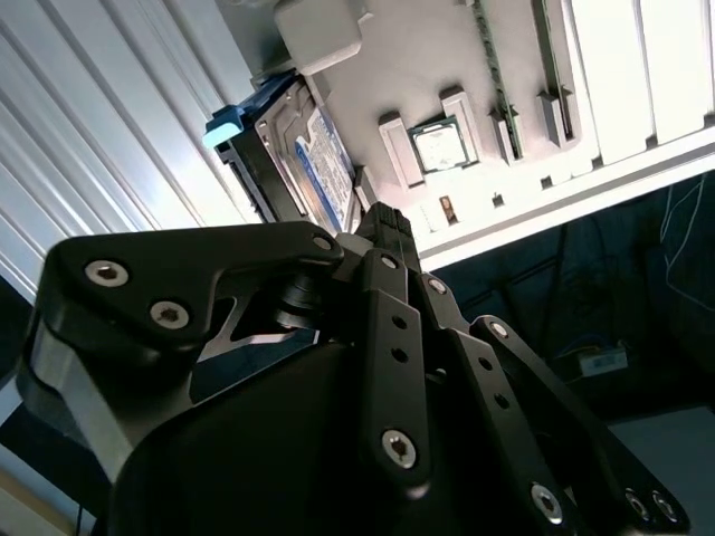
[request] how far away is the spot at (156, 284) from the camera in this shot
[a] 3 inches
[b] 22 inches
[c] 6 inches
[d] 12 inches
[reply] a
[request] How far does the camera sit from the spot at (515, 308)?
[a] 22 inches
[b] 56 inches
[c] 35 inches
[reply] b
[request] What distance is there between the spot at (683, 230) and the spot at (626, 124)?
[a] 48 inches
[b] 17 inches
[c] 10 inches
[d] 29 inches
[reply] a
